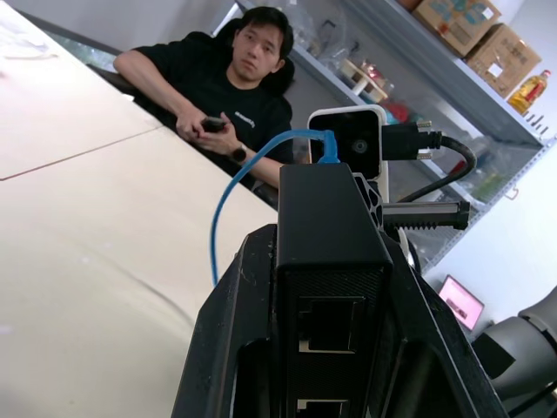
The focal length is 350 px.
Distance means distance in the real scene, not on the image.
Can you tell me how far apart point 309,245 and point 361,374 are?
0.096 ft

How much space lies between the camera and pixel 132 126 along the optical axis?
2.056ft

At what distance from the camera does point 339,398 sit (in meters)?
0.073

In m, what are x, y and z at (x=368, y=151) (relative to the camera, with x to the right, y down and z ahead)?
(0.052, -0.033, 0.199)

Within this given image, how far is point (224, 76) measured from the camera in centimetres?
99.6

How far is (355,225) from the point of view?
71 mm

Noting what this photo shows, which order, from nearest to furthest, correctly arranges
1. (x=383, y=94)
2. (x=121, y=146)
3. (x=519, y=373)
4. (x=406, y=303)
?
(x=406, y=303) → (x=519, y=373) → (x=121, y=146) → (x=383, y=94)

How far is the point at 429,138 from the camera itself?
200 millimetres

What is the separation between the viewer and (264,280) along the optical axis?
0.067 metres

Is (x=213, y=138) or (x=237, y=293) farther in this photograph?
(x=213, y=138)

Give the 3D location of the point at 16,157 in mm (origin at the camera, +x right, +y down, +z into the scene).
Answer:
(-257, -52, 335)

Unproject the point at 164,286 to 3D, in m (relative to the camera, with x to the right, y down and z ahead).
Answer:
(-0.108, 0.072, 0.325)

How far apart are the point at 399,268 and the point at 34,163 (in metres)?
0.392

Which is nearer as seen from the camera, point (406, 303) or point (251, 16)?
point (406, 303)

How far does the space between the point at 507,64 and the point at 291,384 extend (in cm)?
167.1

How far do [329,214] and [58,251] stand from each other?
0.279 m

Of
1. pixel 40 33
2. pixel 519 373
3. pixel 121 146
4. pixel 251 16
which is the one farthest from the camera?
pixel 251 16

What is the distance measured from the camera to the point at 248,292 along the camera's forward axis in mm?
65

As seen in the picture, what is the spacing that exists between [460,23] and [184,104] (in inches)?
43.44

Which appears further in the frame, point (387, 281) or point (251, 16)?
point (251, 16)

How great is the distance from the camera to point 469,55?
136.8cm

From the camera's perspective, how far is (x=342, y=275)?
62 millimetres

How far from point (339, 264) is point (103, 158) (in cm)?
46.3
